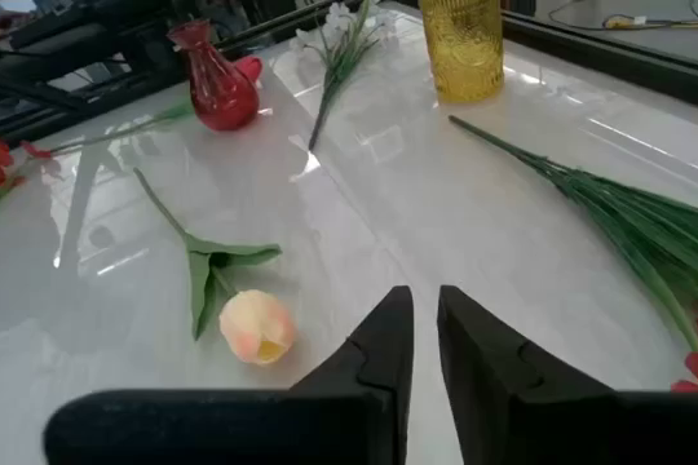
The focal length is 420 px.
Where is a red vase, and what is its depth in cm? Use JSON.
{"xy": [224, 94], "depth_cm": 43.1}
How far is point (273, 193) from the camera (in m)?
0.342
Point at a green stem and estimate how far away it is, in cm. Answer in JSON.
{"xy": [141, 178], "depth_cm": 42.2}
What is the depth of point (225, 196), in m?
0.357
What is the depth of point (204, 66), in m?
0.419
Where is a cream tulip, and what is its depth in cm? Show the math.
Position in the image: (256, 320)
Edges: (238, 293), (276, 359)
Apparent size = sqrt((276 - 238)^2 + (359 - 293)^2) = 76 px
True size ≈ 3.9 cm
Depth = focal length * true size / apparent size = 420 * 3.9 / 76 = 21.6 cm
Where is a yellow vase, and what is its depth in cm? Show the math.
Position in the image: (463, 21)
Edges: (428, 51), (502, 49)
Apparent size = sqrt((502 - 428)^2 + (51 - 49)^2) = 74 px
True size ≈ 6.1 cm
Depth = focal length * true size / apparent size = 420 * 6.1 / 74 = 34.6 cm
